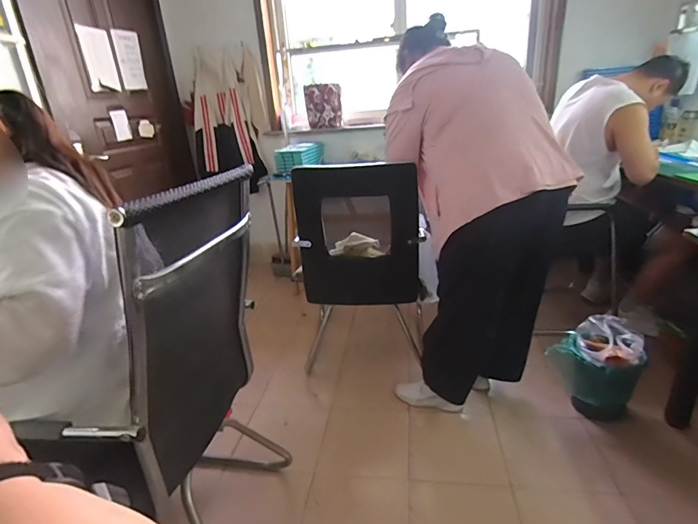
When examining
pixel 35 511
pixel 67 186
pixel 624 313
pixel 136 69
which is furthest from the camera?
pixel 136 69

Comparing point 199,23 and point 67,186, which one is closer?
point 67,186

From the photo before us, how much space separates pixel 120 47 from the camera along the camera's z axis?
1.98 metres

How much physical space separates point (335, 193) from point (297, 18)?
4.188ft

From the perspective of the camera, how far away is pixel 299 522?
1.23 metres

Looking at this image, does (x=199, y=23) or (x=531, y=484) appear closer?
(x=531, y=484)

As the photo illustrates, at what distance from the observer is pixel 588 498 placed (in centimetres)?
112.5

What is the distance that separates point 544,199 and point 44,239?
161.8cm

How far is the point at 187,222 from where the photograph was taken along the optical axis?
174.7 cm

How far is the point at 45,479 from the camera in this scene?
27.8cm

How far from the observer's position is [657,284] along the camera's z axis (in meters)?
1.53

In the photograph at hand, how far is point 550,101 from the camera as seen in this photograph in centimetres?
250.9

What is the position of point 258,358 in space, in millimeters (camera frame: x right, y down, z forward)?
(-366, 390, 1613)

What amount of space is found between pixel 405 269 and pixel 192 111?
1790 mm

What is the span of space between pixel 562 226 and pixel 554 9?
3.377ft

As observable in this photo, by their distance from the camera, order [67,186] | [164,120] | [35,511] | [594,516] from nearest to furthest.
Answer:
[35,511] → [67,186] → [594,516] → [164,120]

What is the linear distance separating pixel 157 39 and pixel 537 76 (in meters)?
2.17

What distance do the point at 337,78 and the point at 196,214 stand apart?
116.2 centimetres

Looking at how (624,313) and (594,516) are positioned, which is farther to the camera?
(624,313)

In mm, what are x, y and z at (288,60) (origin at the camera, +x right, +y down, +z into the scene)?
(-351, -1160, 2312)

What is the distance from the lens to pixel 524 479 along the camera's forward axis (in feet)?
3.84

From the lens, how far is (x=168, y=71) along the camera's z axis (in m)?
2.35

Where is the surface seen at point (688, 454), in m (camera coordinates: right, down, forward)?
(1.126, 0.641, 1.330)
